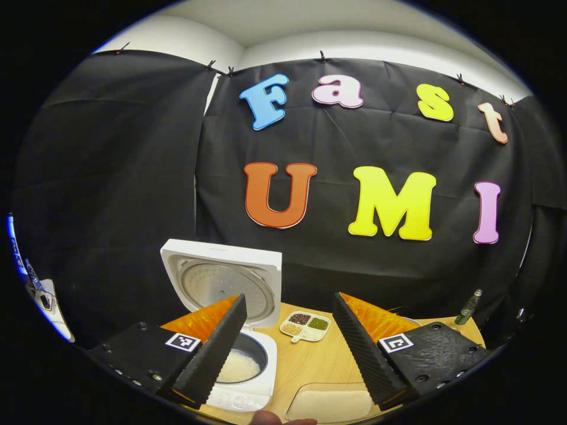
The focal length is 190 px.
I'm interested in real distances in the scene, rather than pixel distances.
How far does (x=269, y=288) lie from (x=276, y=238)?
1.528 feet

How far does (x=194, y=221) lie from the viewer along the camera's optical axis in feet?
2.739

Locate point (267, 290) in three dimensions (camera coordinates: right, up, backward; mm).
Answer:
(-29, -151, -296)

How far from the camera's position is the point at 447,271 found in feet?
1.645

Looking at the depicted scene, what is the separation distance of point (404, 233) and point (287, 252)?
466mm

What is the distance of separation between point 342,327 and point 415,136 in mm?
760

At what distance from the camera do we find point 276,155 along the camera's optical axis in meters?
0.751

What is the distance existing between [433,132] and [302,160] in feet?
1.857

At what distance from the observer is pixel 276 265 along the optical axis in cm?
27.3

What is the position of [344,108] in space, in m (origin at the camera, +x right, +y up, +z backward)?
(0.239, 0.482, -0.628)

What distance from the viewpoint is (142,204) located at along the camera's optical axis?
2.068ft

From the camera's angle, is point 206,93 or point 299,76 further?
point 206,93

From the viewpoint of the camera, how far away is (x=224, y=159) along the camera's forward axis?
0.807 metres

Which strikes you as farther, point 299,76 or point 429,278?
point 299,76

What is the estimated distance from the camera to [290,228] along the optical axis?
0.739 m

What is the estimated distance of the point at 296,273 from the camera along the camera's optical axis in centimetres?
71.7

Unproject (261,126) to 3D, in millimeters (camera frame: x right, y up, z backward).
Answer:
(-102, 436, -759)

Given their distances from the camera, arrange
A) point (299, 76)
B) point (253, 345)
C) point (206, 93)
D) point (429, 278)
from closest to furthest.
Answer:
point (253, 345)
point (429, 278)
point (299, 76)
point (206, 93)

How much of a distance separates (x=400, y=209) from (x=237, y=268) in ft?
1.960

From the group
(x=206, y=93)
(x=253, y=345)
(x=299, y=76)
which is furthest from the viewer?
(x=206, y=93)

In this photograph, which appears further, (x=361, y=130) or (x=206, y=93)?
(x=206, y=93)

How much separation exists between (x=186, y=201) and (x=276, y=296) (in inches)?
27.53

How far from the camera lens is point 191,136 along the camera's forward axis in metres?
0.754
